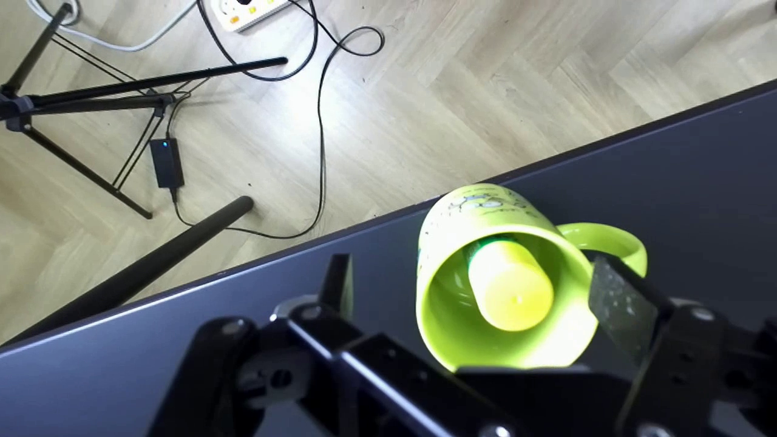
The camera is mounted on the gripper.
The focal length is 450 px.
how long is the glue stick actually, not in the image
It's about 1.7 in long.

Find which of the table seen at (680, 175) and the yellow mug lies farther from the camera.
The table sits farther back.

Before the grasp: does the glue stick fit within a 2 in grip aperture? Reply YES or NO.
YES

